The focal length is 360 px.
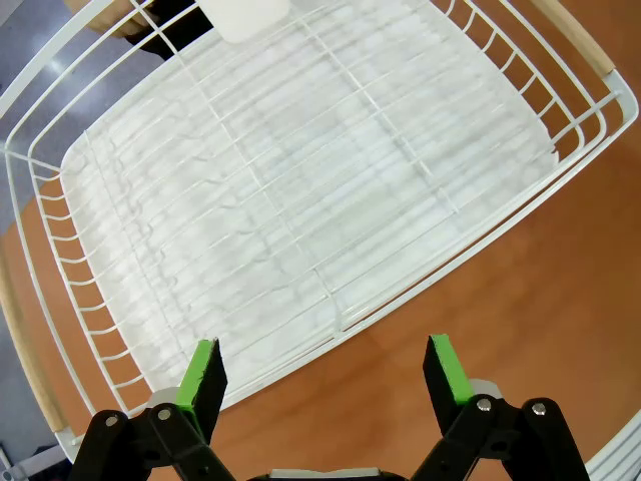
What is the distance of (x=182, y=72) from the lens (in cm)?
33.6

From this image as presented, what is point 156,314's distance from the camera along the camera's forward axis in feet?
1.020

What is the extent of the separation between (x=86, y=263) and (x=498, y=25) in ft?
1.631

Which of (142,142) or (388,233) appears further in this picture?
(142,142)

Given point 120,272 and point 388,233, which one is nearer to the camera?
point 388,233

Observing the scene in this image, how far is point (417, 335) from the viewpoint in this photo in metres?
0.280

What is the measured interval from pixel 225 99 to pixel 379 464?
36.2 cm

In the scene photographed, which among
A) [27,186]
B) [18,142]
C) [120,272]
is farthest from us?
[18,142]

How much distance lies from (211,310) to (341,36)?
286 millimetres

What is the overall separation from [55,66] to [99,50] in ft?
1.074

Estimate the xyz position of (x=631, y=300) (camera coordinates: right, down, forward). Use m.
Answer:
(0.296, 0.051, 0.251)

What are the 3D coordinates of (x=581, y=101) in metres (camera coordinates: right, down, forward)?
(0.264, -0.145, 0.278)

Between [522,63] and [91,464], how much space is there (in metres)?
0.421

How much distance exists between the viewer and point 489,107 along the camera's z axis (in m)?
0.291

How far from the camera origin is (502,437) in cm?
10.1

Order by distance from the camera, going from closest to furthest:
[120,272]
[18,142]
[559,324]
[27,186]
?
[559,324] < [120,272] < [27,186] < [18,142]

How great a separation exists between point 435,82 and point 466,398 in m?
0.282

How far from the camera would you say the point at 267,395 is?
0.952 feet

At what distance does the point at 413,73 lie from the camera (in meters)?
0.304

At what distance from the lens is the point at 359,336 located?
0.939 feet

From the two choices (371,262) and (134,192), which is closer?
(371,262)

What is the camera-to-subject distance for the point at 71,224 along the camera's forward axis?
0.335 m

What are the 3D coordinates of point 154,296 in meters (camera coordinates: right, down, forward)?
(-0.154, 0.047, 0.313)
